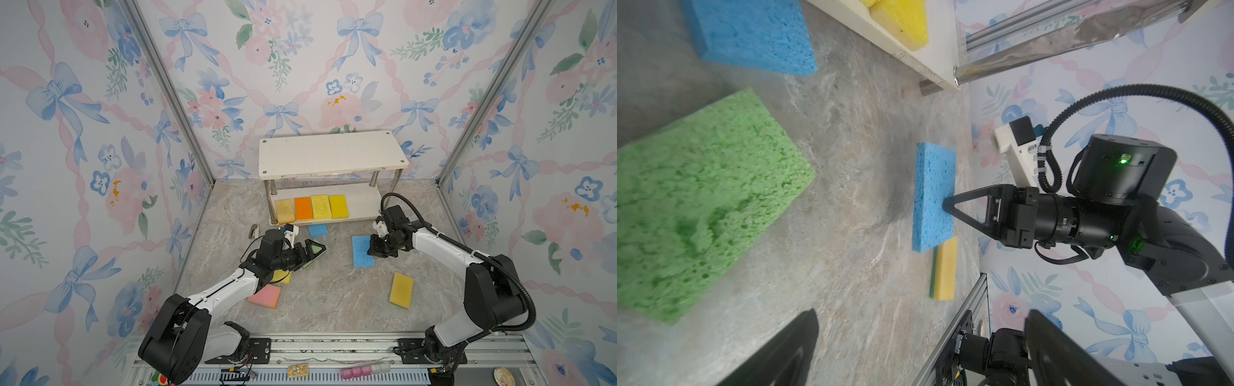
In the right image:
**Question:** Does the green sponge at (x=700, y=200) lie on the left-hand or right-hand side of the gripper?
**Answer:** left

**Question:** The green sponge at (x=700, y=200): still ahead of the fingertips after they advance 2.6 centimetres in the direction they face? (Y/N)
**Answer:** Y

